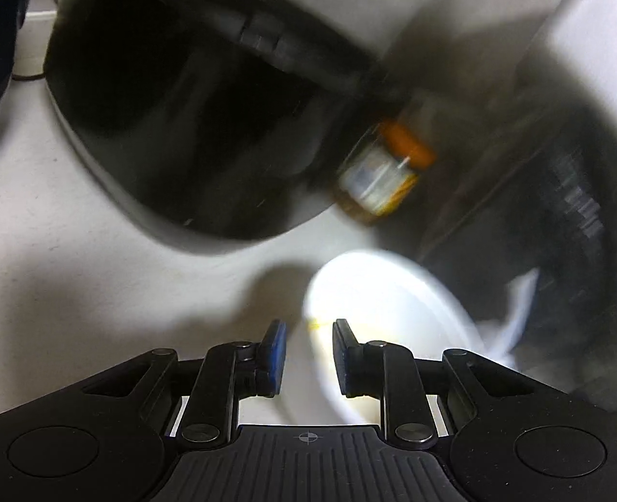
Taking depth into account, point (569, 55) and point (241, 311) are 0.302 m apart.
The estimated distance from point (428, 329) to point (75, 10) is 0.357 m.
From the viewpoint of this photo, point (195, 40) is 0.155 m away.
Point (75, 10) sits 0.186 m from the camera.
